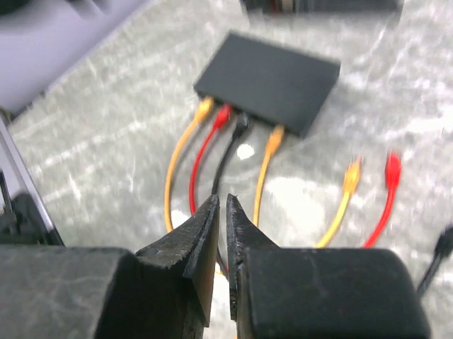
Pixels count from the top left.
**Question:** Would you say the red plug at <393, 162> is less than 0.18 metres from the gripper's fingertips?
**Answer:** No

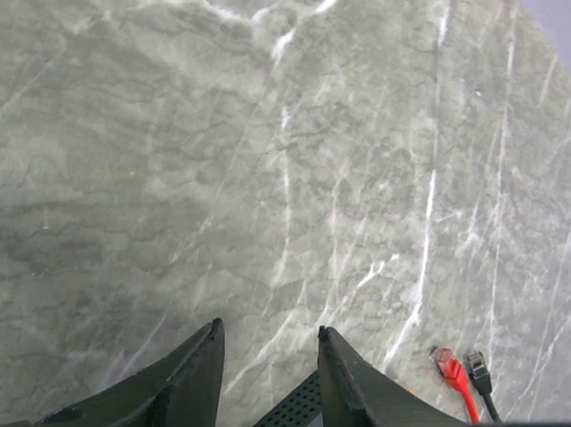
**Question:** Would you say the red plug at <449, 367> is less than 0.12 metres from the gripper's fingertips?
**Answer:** No

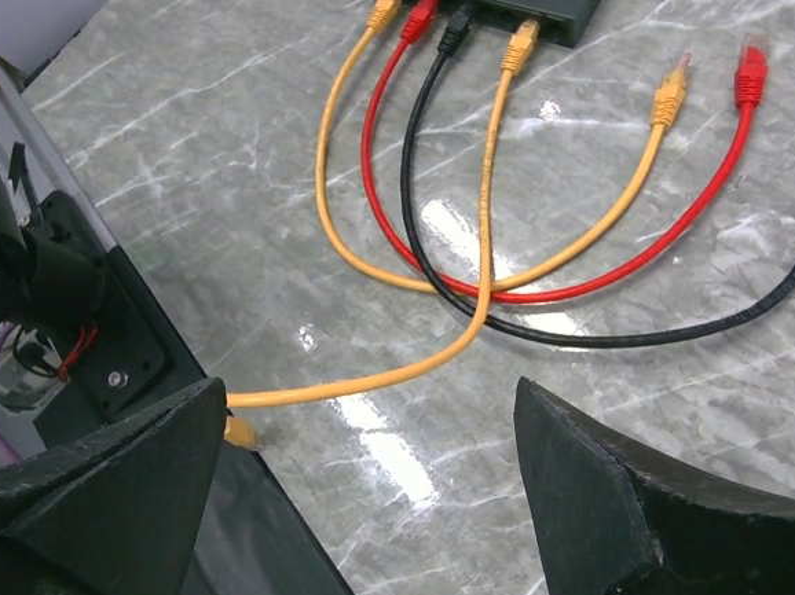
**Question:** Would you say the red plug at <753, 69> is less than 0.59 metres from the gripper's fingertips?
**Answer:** Yes

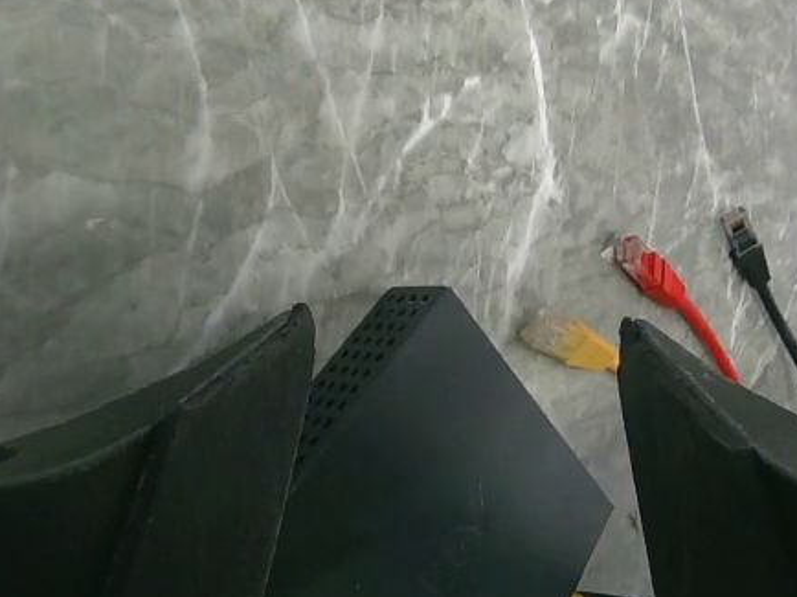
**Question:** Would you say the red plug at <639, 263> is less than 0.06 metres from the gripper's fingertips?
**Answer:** No

